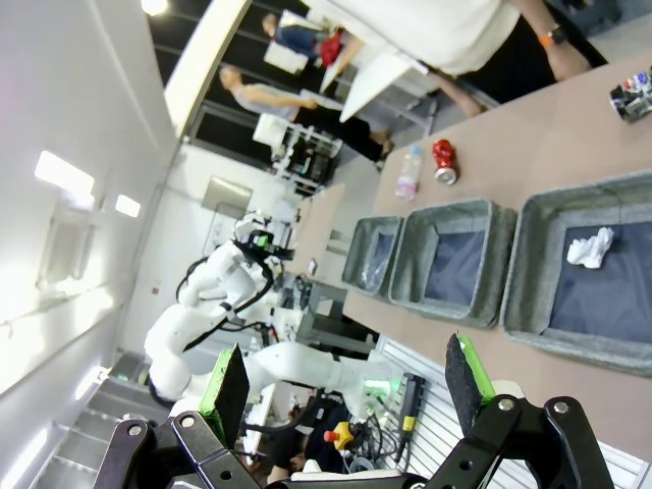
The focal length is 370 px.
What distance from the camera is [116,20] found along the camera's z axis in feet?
6.71

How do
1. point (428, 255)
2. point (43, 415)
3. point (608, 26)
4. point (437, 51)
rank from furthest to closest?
point (43, 415) → point (608, 26) → point (428, 255) → point (437, 51)

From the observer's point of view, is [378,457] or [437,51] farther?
[378,457]

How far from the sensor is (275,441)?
6.239ft

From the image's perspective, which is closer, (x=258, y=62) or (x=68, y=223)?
(x=68, y=223)

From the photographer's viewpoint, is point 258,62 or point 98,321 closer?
point 98,321

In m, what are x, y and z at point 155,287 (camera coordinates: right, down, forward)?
(-2.639, 0.561, 5.481)

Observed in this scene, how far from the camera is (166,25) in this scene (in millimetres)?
4241

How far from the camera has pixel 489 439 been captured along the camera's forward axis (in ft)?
0.27

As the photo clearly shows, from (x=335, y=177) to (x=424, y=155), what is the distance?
384.0 cm

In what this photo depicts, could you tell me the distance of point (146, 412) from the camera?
3.76m

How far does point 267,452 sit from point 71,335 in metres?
2.34

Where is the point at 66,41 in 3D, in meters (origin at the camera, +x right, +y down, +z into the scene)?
(-1.539, -1.263, 1.599)

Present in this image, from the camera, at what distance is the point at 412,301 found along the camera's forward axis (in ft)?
2.76

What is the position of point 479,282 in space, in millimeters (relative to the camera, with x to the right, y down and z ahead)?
(259, 51, 587)

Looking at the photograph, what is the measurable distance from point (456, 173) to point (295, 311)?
4.650 ft

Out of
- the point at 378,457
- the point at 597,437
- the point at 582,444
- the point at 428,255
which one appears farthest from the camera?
the point at 378,457

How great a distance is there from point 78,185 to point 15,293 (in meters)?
1.05

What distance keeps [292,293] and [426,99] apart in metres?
2.13

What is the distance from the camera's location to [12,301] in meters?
1.81

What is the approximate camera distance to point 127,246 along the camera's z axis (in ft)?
14.76

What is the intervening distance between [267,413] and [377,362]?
1037 millimetres

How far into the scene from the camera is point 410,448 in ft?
2.98
